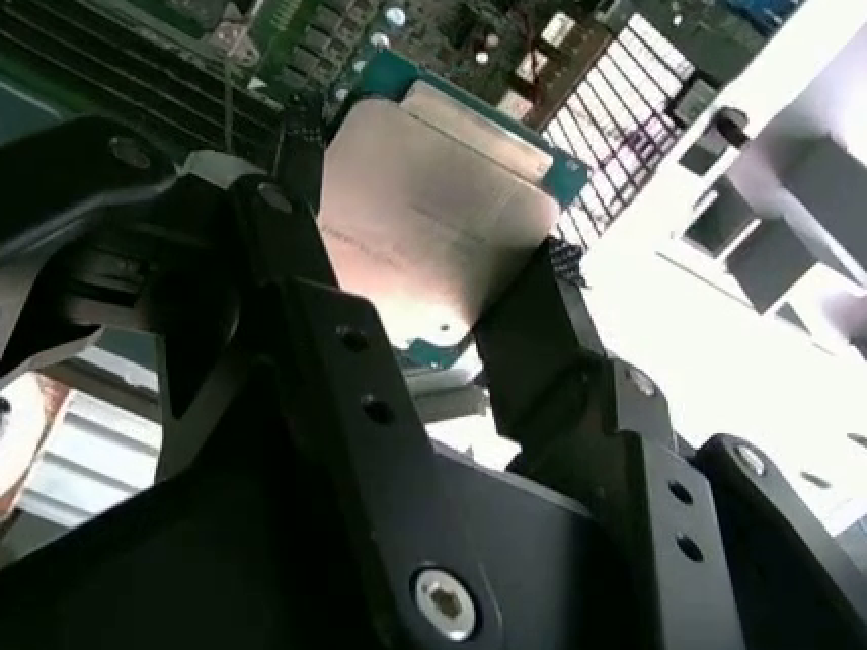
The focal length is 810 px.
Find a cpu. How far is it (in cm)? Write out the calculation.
Location: (432, 201)
Edges: (327, 146), (517, 273)
Size in pixels = √((517 - 327)² + (273 - 146)²) = 229 px
Actual size ≈ 4.2 cm
Distance = focal length × actual size / size in pixels = 810 × 4.2 / 229 = 14.9 cm
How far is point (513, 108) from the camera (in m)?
0.332
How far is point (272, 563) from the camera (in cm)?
6.8
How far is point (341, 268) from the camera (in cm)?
14.8
